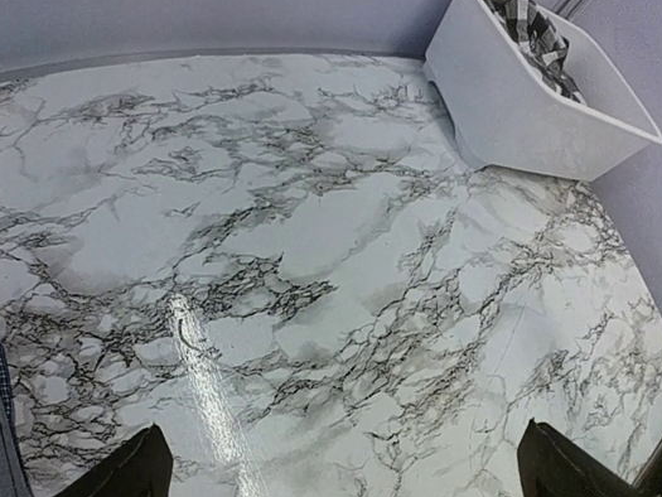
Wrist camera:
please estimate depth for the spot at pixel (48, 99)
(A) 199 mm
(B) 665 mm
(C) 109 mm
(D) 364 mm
(D) 364 mm
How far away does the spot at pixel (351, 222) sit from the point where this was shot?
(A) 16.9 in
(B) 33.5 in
(A) 16.9 in
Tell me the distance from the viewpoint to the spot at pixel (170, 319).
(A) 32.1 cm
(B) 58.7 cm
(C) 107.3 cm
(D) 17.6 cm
(A) 32.1 cm
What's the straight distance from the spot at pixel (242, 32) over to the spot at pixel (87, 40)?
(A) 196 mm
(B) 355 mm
(A) 196 mm
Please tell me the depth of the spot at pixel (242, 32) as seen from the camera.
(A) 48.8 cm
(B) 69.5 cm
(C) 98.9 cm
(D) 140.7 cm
(A) 48.8 cm
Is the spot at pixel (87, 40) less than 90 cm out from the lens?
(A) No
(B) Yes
(B) Yes
